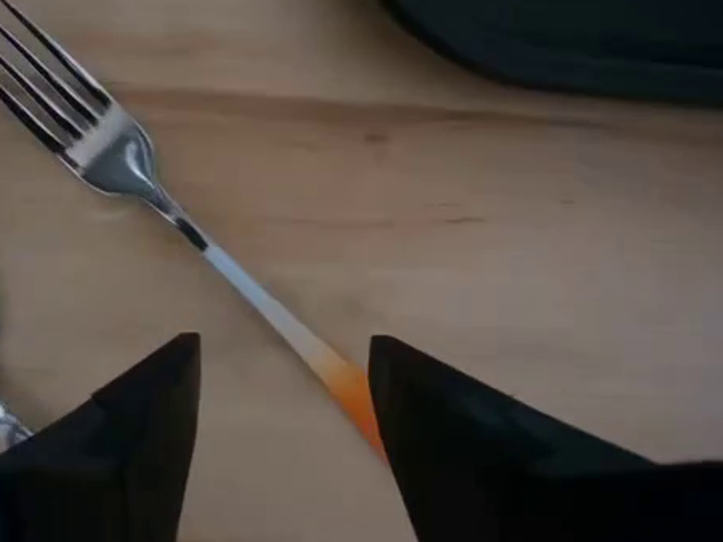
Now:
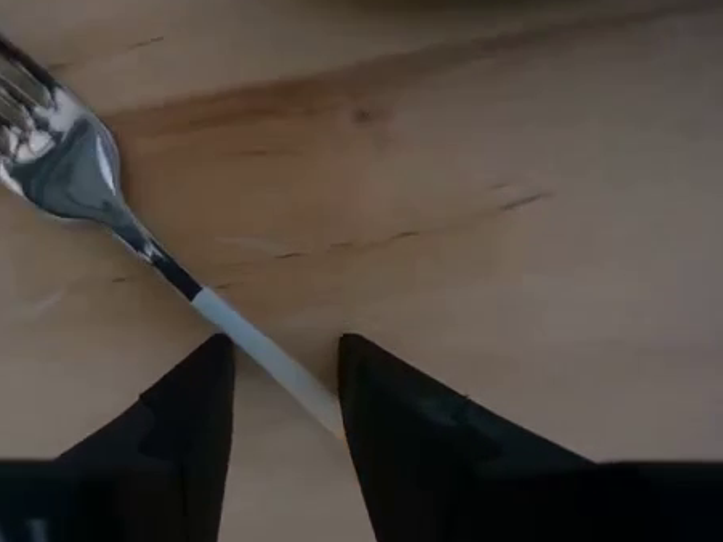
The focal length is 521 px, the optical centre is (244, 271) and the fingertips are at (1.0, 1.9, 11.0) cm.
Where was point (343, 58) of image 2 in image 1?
[364, 98]
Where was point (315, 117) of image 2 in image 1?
[334, 130]
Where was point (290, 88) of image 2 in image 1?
[318, 106]
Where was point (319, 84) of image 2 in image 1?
[341, 108]
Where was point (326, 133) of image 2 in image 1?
[343, 142]
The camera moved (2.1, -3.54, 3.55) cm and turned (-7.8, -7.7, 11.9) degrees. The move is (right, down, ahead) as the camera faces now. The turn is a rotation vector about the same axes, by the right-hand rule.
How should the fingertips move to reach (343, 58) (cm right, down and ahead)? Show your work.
In image 1: (364, 98)
Lens distortion: small
Corrected for the turn = (364, 98) rotated by (7.8, 7.7, -11.9) degrees = (399, -25)
Disparity in y = -25 - 58 = -83 px
Pixels from centre = -25 - 271 = -296 px
Depth = (focal length * move down - pixels from centre * move ahead) / disparity = (521 * (-3.54) - (-296) * 3.55) / (-83) = (-1844.34 - (-1050.8)) / (-83) = -793.54 / (-83) = 9.6 cm
Right of the camera = (x - centre x) * depth / focal length = (343 - 244) * 9.6 / 521 = 1.8 cm
Down from the camera = (y - centre y) * depth / focal length = (58 - 271) * 9.6 / 521 = -3.9 cm
Offset = (right, down, depth) - fingertips = (1.8, -3.9, 9.6) - (1.0, 1.9, 11.0) = (0.8, -5.8, -1.4) cm
Is that point where the fingertips would close? no
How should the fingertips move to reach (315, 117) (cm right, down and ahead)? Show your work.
In image 1: (334, 130)
Lens distortion: small
Corrected for the turn = (334, 130) rotated by (7.8, 7.7, -11.9) degrees = (373, 20)
Disparity in y = 20 - 117 = -97 px
Pixels from centre = 20 - 271 = -251 px
Depth = (focal length * move down - pixels from centre * move ahead) / disparity = (521 * (-3.54) - (-251) * 3.55) / (-97) = (-1844.34 - (-891.05)) / (-97) = -953.29 / (-97) = 9.8 cm
Right of the camera = (x - centre x) * depth / focal length = (315 - 244) * 9.8 / 521 = 1.3 cm
Down from the camera = (y - centre y) * depth / focal length = (117 - 271) * 9.8 / 521 = -2.9 cm
Offset = (right, down, depth) - fingertips = (1.3, -2.9, 9.8) - (1.0, 1.9, 11.0) = (0.3, -4.8, -1.2) cm
Is that point where the fingertips would close? no
